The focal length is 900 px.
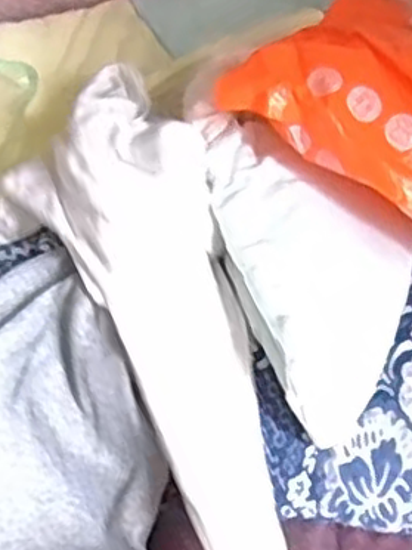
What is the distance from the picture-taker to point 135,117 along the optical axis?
0.761 metres

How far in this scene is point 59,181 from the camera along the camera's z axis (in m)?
0.731

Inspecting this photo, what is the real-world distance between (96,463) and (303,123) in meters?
0.292

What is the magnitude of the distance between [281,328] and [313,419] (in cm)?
6.9

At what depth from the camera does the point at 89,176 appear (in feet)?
2.303

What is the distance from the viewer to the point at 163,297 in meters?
0.676

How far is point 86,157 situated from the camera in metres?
0.712

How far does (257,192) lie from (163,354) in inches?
6.15

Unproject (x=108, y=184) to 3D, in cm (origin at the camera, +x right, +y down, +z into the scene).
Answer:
(-7.3, -6.9, 69.8)

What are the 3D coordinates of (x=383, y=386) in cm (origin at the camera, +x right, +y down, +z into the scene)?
(13.4, 8.5, 66.7)

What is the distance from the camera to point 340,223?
0.705 m

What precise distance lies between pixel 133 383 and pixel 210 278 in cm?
11.1

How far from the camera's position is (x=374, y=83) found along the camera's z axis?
2.218 ft

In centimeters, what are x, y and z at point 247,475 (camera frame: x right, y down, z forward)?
(2.9, 13.8, 61.5)

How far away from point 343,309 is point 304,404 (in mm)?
87

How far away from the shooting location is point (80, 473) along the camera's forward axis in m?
0.663

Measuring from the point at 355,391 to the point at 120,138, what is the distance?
0.271 m

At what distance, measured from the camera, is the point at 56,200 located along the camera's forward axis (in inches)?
28.58
